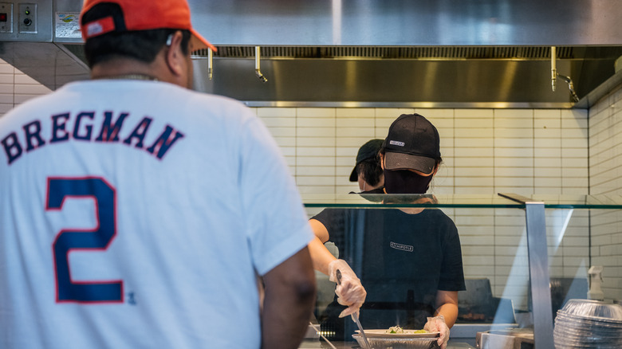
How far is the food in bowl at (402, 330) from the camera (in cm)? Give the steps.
Opposite edges: (385, 331), (427, 331)
Actual size ≈ 11.6 cm
Apparent size = 427 − 385 = 42 px
Focal length ≈ 670 px
Depth = focal length × actual size / apparent size = 670 × 11.6 / 42 = 185.0 cm
